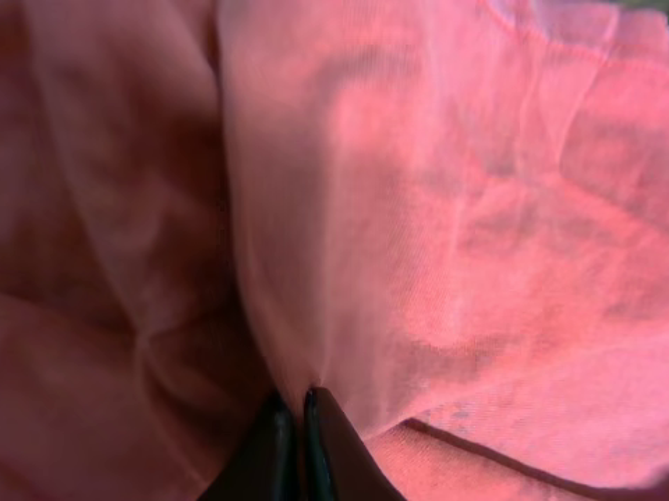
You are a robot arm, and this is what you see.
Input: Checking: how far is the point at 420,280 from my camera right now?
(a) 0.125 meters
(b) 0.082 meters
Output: a
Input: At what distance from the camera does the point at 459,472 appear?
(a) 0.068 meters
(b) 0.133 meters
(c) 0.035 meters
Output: b
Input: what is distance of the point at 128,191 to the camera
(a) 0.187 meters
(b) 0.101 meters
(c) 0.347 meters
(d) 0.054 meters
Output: b
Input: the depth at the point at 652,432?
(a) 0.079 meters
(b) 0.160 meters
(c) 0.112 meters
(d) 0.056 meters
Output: b
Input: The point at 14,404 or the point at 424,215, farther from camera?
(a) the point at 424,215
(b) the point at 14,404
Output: a
